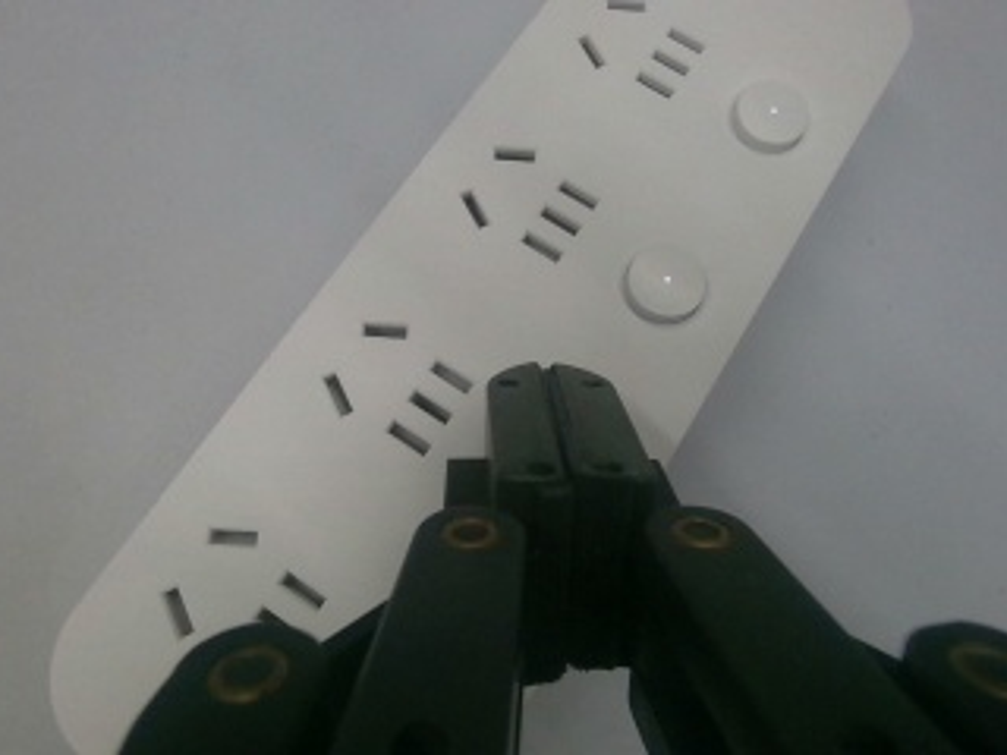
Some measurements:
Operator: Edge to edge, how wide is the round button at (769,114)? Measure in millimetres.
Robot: 14 millimetres
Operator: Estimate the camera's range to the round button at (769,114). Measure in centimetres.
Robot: 13.2 centimetres
